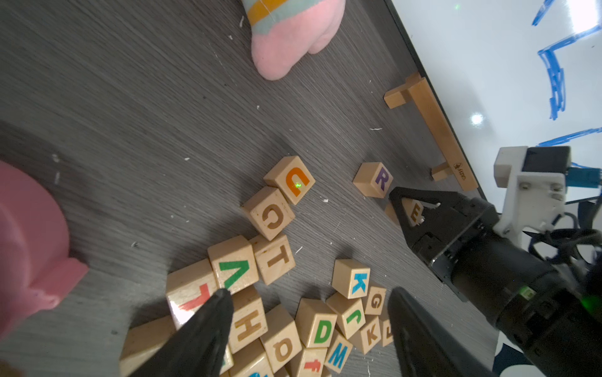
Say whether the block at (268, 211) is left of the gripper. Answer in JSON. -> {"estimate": true}
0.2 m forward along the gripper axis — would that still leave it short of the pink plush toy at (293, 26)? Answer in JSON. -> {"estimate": false}
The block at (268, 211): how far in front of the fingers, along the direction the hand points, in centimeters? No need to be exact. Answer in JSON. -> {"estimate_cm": 8}
